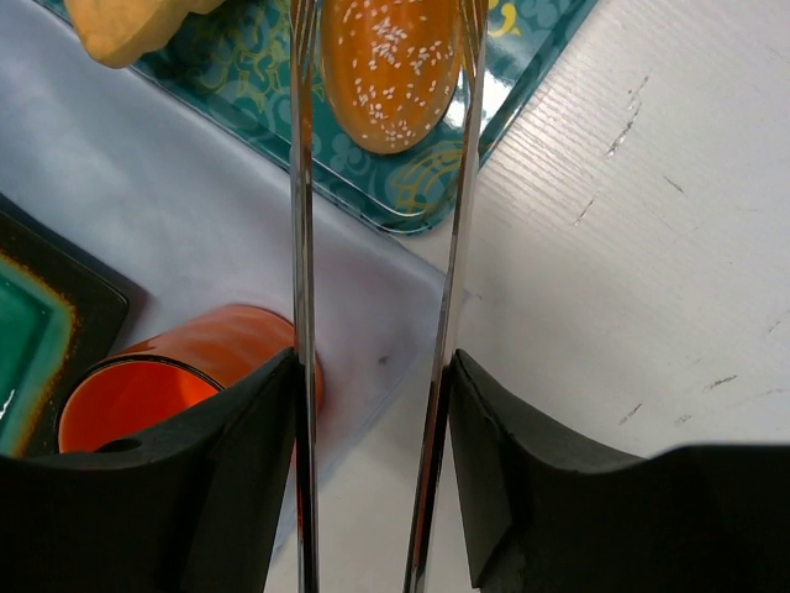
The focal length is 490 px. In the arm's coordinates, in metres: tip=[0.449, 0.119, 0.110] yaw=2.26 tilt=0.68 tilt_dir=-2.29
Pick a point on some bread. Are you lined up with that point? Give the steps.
Bread: pixel (116, 30)
Going straight down, the gripper lands at: (404, 301)
Error right in the picture ≈ -0.095 m
Error up in the picture ≈ 0.104 m
Picture right, in the arm's axes = (cos(yaw), sin(yaw)) = (cos(2.26), sin(2.26)) = (-0.636, 0.772)
Picture up, in the arm's axes = (-sin(yaw), cos(yaw)) = (-0.772, -0.636)
Move = error right × picture right + error up × picture up = -0.095 × (-0.636, 0.772) + 0.104 × (-0.772, -0.636) = (-0.020, -0.139) m
New position = tip + move = (0.449, 0.119) + (-0.020, -0.139) = (0.429, -0.020) m
Length of the move = √((-0.020)² + (-0.139)²) = 0.140 m
Lined up (within 0.02 m)? 0.140 ≥ 0.02, so no
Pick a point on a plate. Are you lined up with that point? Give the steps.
Plate: pixel (62, 314)
Going straight down, the gripper lands at: (404, 301)
Error right in the picture ≈ -0.182 m
Error up in the picture ≈ -0.013 m
Picture right, in the arm's axes = (cos(yaw), sin(yaw)) = (cos(2.26), sin(2.26)) = (-0.636, 0.772)
Picture up, in the arm's axes = (-sin(yaw), cos(yaw)) = (-0.772, -0.636)
Move = error right × picture right + error up × picture up = -0.182 × (-0.636, 0.772) + (-0.013) × (-0.772, -0.636) = (0.126, -0.132) m
New position = tip + move = (0.449, 0.119) + (0.126, -0.132) = (0.575, -0.013) m
Length of the move = √(0.126² + (-0.132)²) = 0.182 m
Lined up (within 0.02 m)? 0.182 ≥ 0.02, so no
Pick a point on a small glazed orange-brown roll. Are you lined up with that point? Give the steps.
Small glazed orange-brown roll: pixel (390, 52)
Going straight down, the gripper lands at: (404, 301)
Error right in the picture ≈ -0.002 m
Error up in the picture ≈ 0.097 m
Picture right, in the arm's axes = (cos(yaw), sin(yaw)) = (cos(2.26), sin(2.26)) = (-0.636, 0.772)
Picture up, in the arm's axes = (-sin(yaw), cos(yaw)) = (-0.772, -0.636)
Move = error right × picture right + error up × picture up = -0.002 × (-0.636, 0.772) + 0.097 × (-0.772, -0.636) = (-0.074, -0.063) m
New position = tip + move = (0.449, 0.119) + (-0.074, -0.063) = (0.375, 0.056) m
Length of the move = √((-0.074)² + (-0.063)²) = 0.097 m
Lined up (within 0.02 m)? 0.097 ≥ 0.02, so no
